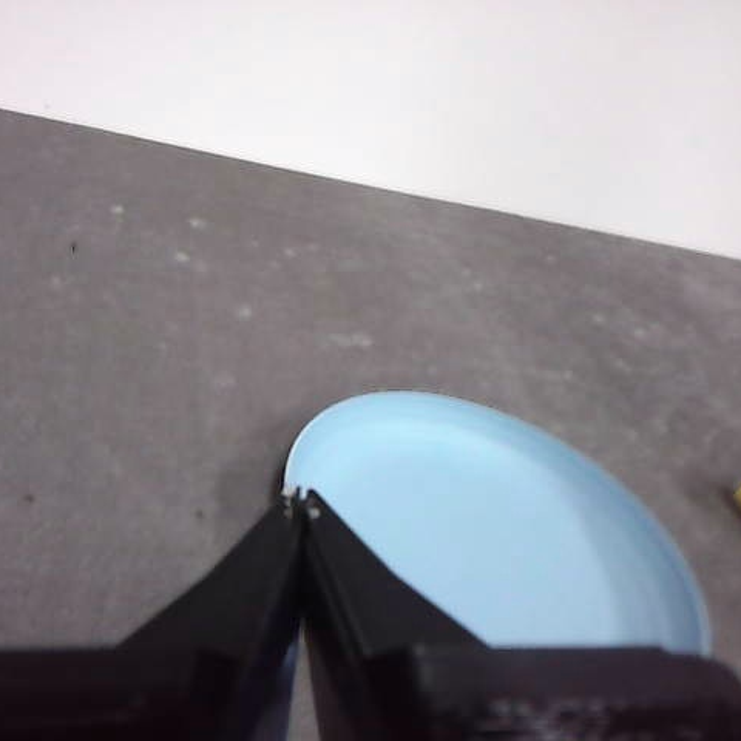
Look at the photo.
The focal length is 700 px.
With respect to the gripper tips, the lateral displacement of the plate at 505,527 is 10.6cm right.
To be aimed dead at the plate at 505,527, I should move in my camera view down.
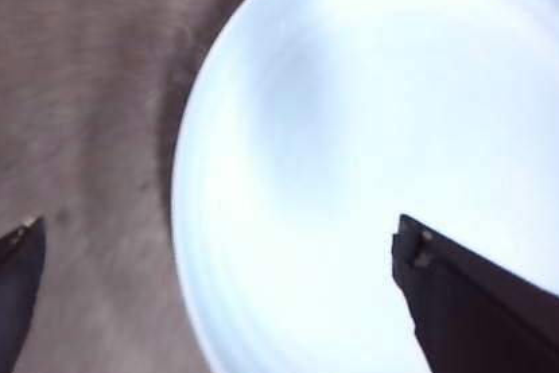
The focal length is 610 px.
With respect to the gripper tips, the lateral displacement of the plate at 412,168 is 7.3cm right.
